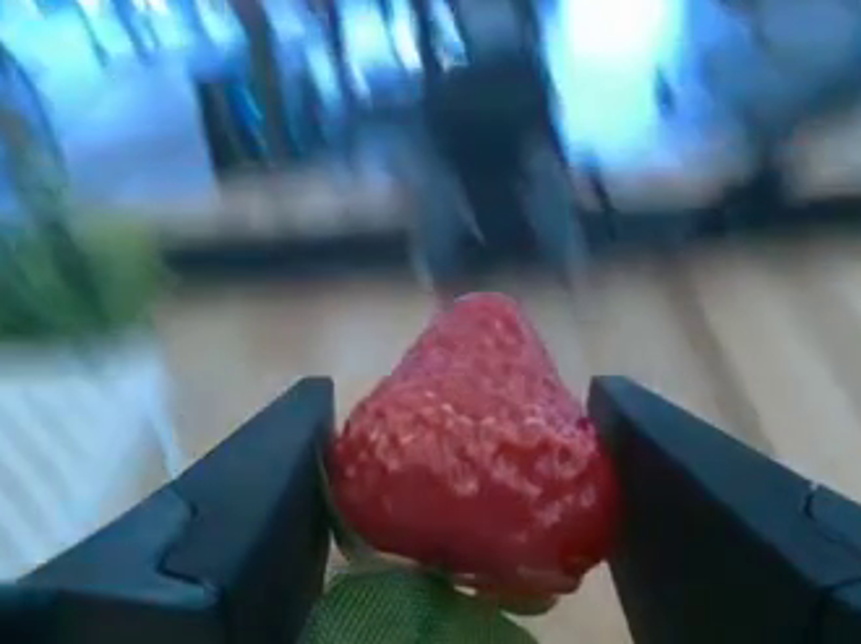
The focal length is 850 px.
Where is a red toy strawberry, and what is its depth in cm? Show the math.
Pixel: (470, 468)
Opposite edges: (331, 500), (617, 525)
Span in pixels = √((617 − 331)² + (525 − 500)²) = 287 px
Real span ≈ 2.9 cm
Depth = focal length × real span / span in pixels = 850 × 2.9 / 287 = 8.6 cm
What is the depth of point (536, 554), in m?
0.083
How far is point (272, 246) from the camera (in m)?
0.668
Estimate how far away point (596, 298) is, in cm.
58.0
